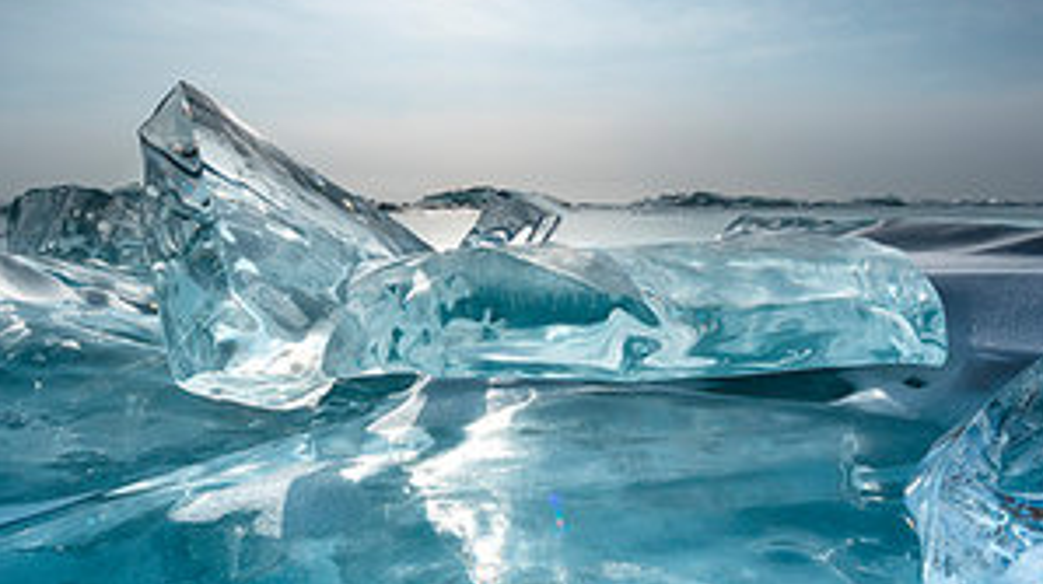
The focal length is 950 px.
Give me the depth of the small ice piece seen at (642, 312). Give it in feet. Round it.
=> 4
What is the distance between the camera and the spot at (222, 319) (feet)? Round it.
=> 4
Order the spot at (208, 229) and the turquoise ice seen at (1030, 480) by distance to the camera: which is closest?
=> turquoise ice seen at (1030, 480)
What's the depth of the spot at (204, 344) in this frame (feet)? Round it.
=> 4
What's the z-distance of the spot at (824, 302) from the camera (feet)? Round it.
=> 4
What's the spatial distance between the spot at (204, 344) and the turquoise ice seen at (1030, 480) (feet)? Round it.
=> 3
